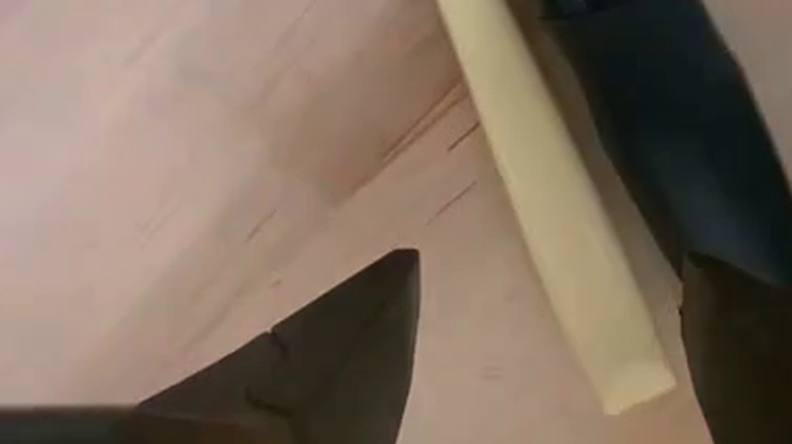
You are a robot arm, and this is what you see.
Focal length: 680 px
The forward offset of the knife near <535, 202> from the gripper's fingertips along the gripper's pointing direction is 4 centimeters.
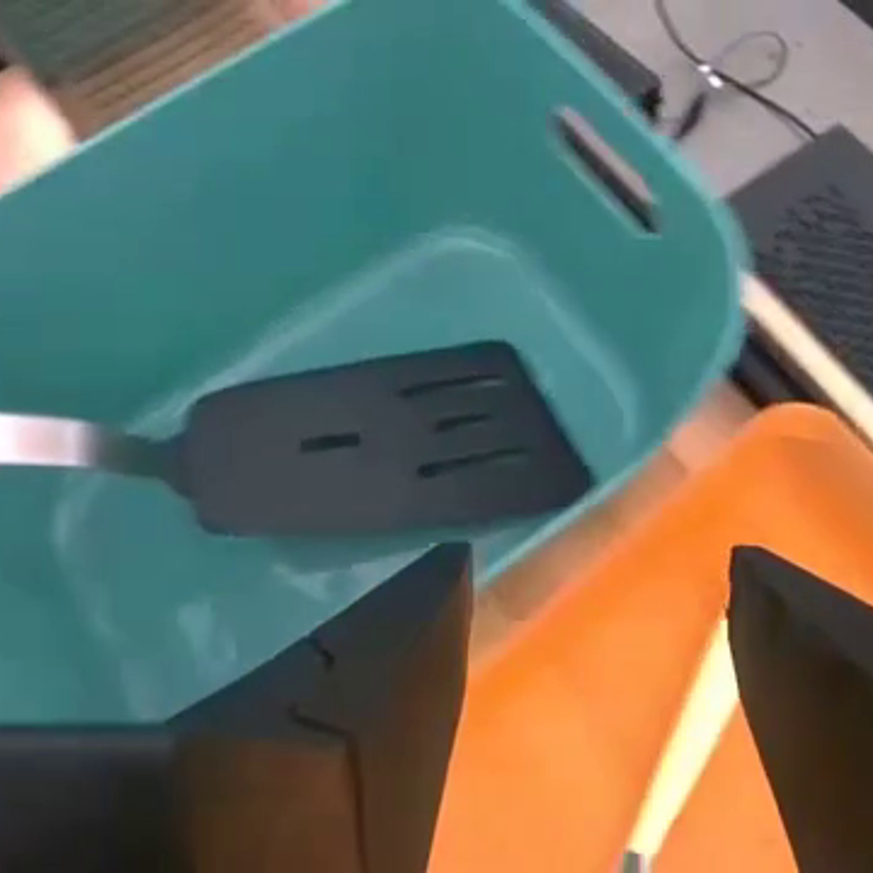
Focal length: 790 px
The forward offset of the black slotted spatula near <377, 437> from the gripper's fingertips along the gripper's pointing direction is 19 centimeters.
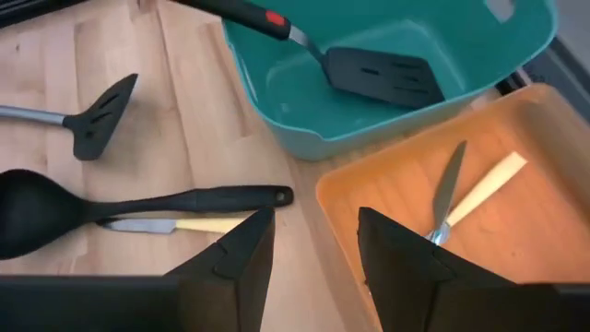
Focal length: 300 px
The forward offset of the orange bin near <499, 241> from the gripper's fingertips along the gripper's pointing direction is 16 centimeters.
